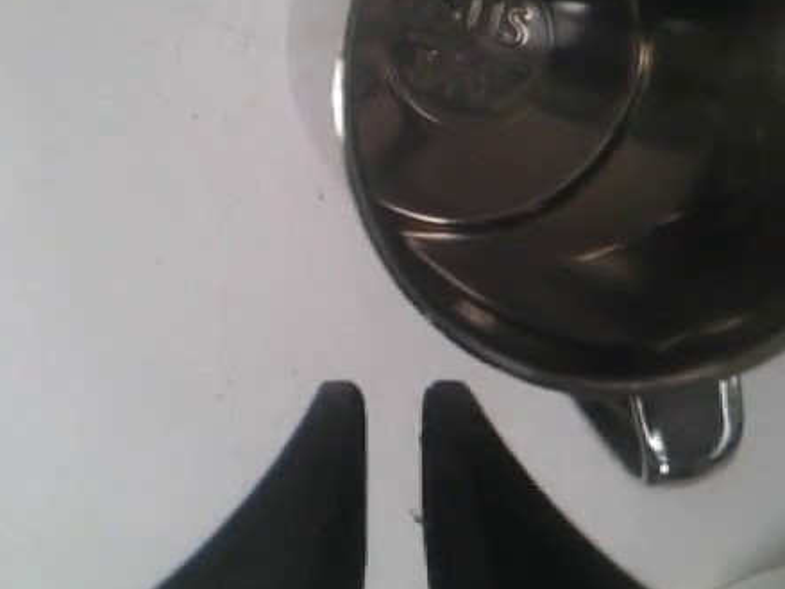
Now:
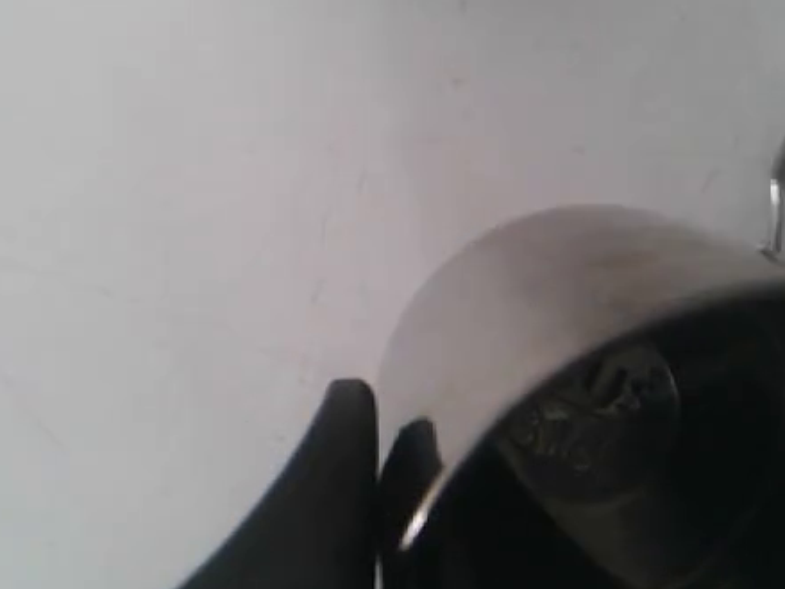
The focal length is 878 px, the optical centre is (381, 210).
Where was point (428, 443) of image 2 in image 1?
on the gripper
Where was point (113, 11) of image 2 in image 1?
out of view
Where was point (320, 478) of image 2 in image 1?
on the gripper
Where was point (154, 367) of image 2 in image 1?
[36, 25]
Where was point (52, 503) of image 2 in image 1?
out of view
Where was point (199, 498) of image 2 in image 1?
[104, 189]
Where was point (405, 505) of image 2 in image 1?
on the gripper
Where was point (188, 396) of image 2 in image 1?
[84, 65]
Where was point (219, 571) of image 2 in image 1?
on the gripper
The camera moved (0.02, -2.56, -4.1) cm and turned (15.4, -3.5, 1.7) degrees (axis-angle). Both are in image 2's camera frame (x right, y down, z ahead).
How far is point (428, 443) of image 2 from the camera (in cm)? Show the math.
Match in image 1: it moves with the camera, so can't triangulate
Estimated depth: about 9.6 cm
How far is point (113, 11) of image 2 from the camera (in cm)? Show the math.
Match in image 1: out of view, so can't triangulate
Estimated depth: about 21.7 cm
